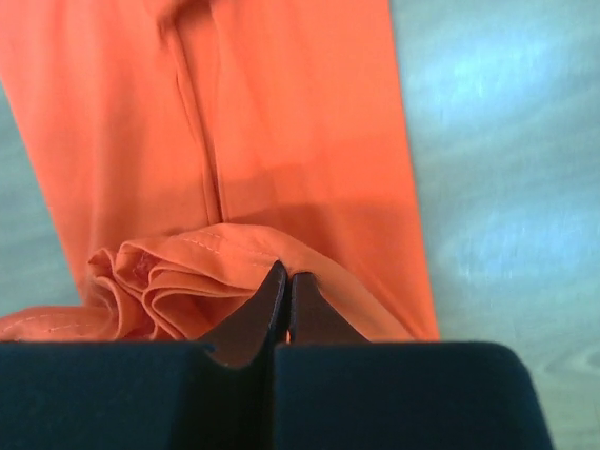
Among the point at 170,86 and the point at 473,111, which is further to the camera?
the point at 170,86

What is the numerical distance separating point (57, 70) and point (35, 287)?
135 mm

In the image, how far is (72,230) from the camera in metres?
0.24

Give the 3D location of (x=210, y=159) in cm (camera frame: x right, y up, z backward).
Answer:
(-4.7, 3.4, -21.7)

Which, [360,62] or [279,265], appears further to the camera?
[360,62]

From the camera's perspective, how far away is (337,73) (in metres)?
0.20

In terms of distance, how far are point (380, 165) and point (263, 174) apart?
5.9 cm

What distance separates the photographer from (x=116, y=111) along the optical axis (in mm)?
221

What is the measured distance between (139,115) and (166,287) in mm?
103

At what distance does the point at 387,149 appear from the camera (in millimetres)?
199

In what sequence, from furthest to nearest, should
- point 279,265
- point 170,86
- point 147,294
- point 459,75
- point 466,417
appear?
point 170,86 → point 459,75 → point 147,294 → point 279,265 → point 466,417

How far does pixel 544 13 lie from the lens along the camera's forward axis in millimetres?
177

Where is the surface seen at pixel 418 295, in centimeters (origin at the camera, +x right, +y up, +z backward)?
(6.0, -3.6, -21.0)

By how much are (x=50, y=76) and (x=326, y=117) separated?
0.528 feet

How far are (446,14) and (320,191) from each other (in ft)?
0.33

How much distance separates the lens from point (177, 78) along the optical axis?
21.1cm

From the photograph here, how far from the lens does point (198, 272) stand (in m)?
0.17

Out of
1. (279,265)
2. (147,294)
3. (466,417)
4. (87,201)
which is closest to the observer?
(466,417)

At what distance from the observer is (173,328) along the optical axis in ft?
0.55

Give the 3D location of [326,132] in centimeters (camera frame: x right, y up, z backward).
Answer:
(1.3, 4.6, -20.3)

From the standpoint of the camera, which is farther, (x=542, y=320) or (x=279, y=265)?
(x=542, y=320)

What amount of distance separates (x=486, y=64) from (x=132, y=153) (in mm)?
184

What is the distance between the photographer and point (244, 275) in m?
0.17
